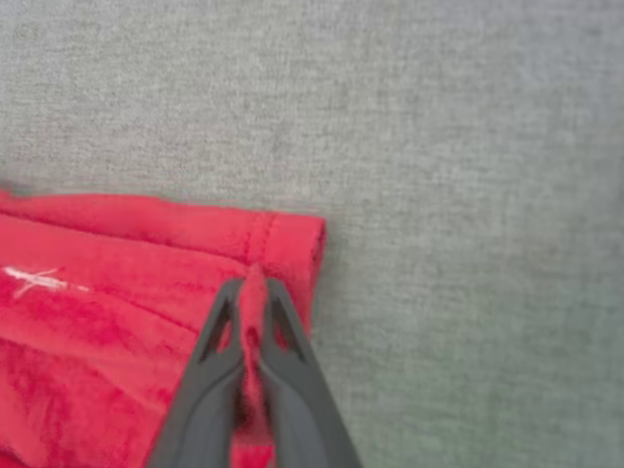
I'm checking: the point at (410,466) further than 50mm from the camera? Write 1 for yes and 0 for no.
1
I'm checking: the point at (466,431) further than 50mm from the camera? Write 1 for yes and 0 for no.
1
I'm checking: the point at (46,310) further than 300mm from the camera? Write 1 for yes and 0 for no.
0
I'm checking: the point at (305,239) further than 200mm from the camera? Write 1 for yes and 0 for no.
0
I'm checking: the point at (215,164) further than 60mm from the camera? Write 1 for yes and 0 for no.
1
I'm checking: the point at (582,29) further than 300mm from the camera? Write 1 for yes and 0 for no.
0
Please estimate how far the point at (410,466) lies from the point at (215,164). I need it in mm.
98mm
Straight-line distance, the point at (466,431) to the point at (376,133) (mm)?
79mm
